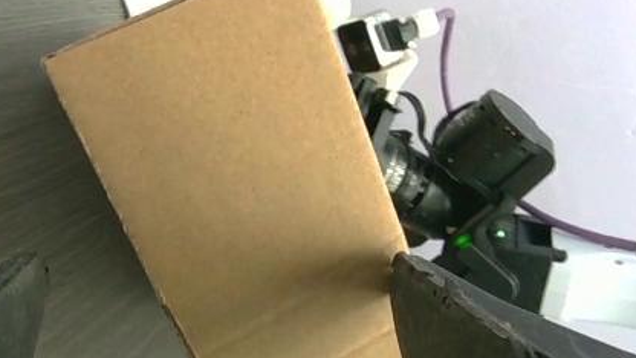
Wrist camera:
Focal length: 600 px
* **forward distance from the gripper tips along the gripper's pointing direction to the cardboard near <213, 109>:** 0.023 meters
